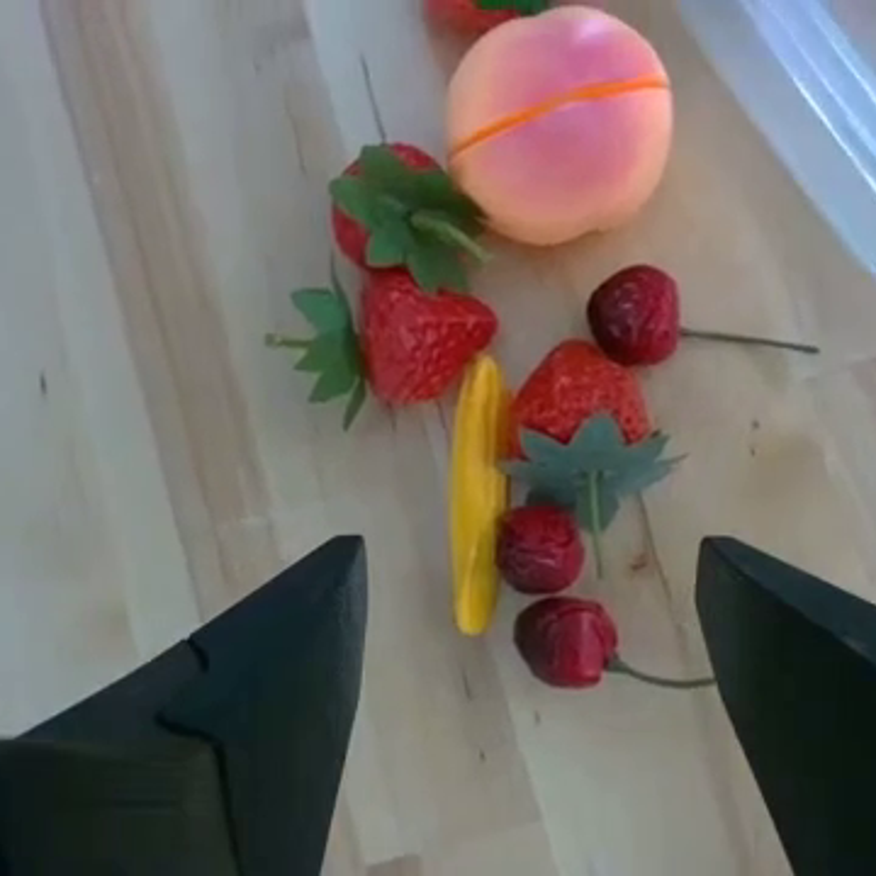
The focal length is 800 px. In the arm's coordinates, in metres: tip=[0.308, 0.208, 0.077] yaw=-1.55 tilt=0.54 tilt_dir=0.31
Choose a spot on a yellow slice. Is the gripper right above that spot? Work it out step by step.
Yellow slice: at (478, 487)
Where the gripper would land: (579, 567)
Gap right in the image ≈ -0.024 m
Gap up in the image ≈ 0.018 m
Image right, in the arm's axes = (cos(yaw), sin(yaw)) = (cos(-1.55), sin(-1.55)) = (0.021, -1.000)
Image up, in the arm's axes = (-sin(yaw), cos(yaw)) = (1.000, 0.021)
Move = gap right * image right + gap up * image up = -0.024 * (0.021, -1.000) + 0.018 * (1.000, 0.021) = (0.017, 0.024) m
Target = tip + move = (0.308, 0.208) + (0.017, 0.024) = (0.325, 0.232) m
Length of the move = sqrt(0.017^2 + 0.024^2) = 0.029 m
Lined up (within 0.02 m)? 0.029 >= 0.02, so no
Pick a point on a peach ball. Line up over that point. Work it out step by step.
Peach ball: at (556, 93)
Where the gripper would land: (579, 567)
Gap right in the image ≈ -0.002 m
Gap up in the image ≈ 0.098 m
Image right, in the arm's axes = (cos(yaw), sin(yaw)) = (cos(-1.55), sin(-1.55)) = (0.021, -1.000)
Image up, in the arm's axes = (-sin(yaw), cos(yaw)) = (1.000, 0.021)
Move = gap right * image right + gap up * image up = -0.002 * (0.021, -1.000) + 0.098 * (1.000, 0.021) = (0.098, 0.004) m
Target = tip + move = (0.308, 0.208) + (0.098, 0.004) = (0.406, 0.212) m
Length of the move = sqrt(0.098^2 + 0.004^2) = 0.098 m
Already lined up (within 0.02 m)? 0.098 >= 0.02, so no
